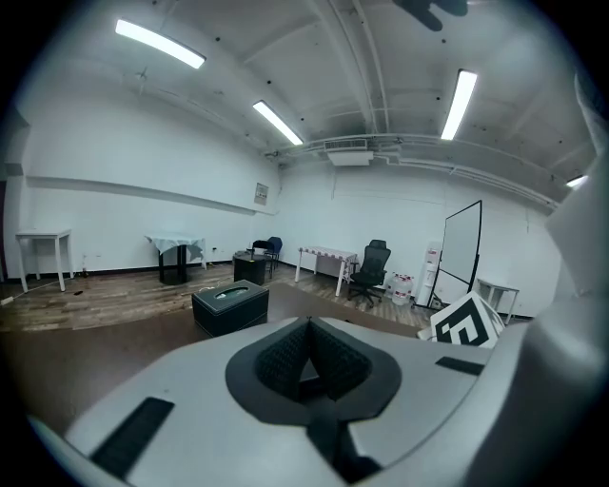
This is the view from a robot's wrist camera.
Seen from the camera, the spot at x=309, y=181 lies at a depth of 418 centimetres.
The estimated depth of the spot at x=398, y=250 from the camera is 308 centimetres.
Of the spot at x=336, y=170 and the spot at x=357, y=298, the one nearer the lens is the spot at x=357, y=298.
